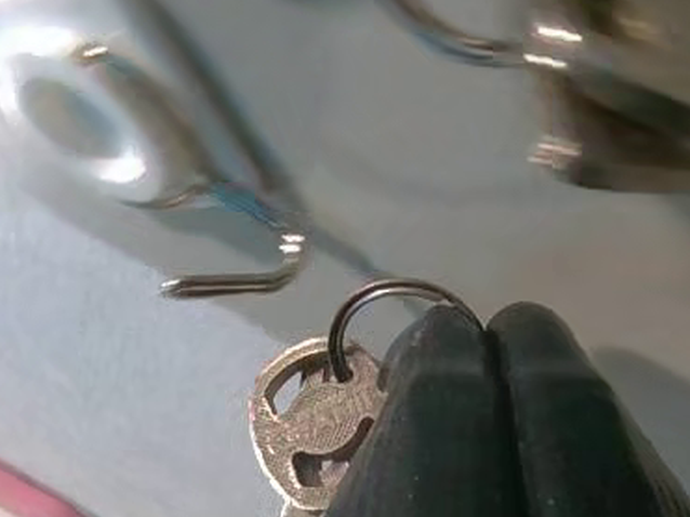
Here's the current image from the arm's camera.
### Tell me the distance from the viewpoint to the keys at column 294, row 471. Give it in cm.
11

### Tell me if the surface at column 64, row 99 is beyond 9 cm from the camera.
Yes.

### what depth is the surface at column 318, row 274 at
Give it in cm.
13

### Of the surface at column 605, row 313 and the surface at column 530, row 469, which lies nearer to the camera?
surface at column 530, row 469

